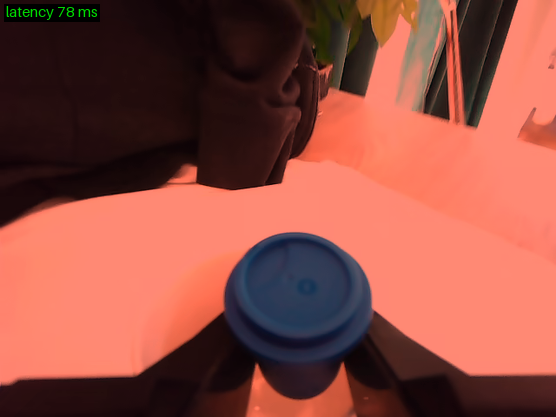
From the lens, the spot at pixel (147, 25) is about 9.7 inches away.
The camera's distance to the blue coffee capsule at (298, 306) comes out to 3.2 inches.
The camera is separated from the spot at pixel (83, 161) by 10.3 inches.
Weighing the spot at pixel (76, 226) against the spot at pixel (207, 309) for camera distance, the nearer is the spot at pixel (207, 309).
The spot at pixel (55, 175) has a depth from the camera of 10.1 inches.
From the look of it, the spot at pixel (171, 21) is 10.0 inches from the camera.
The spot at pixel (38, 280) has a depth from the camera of 9.4 inches.
